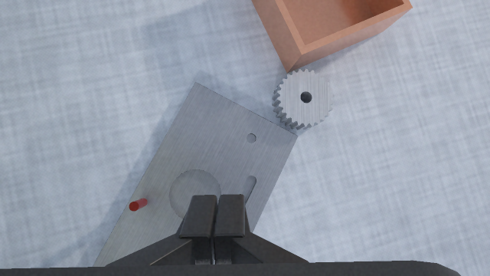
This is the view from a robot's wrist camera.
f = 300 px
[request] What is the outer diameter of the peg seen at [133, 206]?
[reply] approx. 0.006 meters
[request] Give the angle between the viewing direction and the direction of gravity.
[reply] approx. 10 deg
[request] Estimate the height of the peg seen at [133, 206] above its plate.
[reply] approx. 0.029 meters
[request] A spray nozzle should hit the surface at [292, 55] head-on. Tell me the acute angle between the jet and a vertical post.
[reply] approx. 90 deg
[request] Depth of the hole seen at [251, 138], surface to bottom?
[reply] approx. 0.004 meters
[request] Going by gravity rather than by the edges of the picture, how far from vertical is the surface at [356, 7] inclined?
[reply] approx. 90 deg
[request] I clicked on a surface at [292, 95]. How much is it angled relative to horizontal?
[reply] approx. 0 deg
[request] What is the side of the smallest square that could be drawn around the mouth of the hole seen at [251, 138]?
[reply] approx. 0.008 meters
